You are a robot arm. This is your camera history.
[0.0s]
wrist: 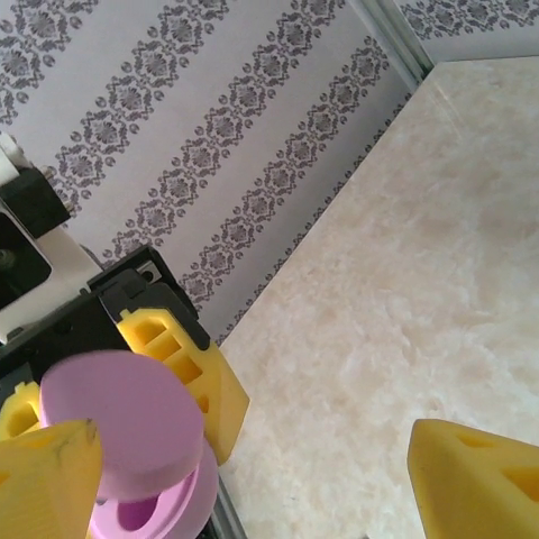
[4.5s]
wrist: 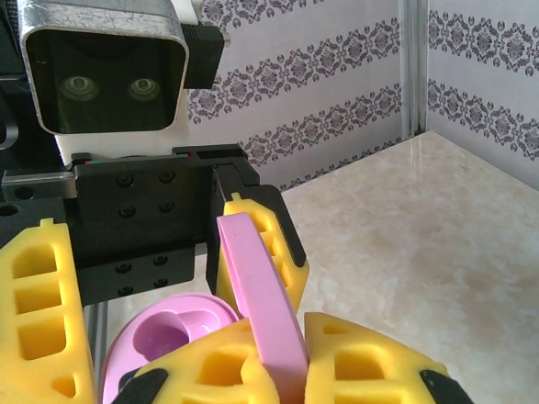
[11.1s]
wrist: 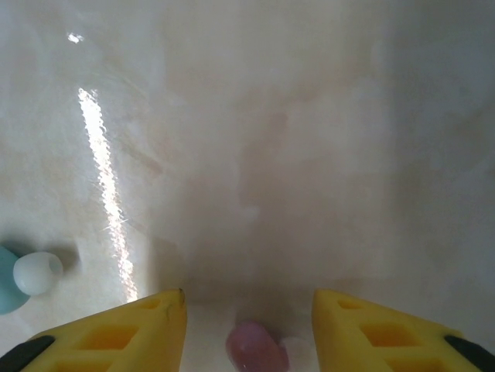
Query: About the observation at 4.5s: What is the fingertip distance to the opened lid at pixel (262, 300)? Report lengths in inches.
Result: 1.0 inches
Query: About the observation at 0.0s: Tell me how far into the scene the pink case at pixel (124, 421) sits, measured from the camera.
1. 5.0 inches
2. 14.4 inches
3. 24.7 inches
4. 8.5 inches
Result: 1
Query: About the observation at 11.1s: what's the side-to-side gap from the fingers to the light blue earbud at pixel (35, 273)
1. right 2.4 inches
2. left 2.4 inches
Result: 2
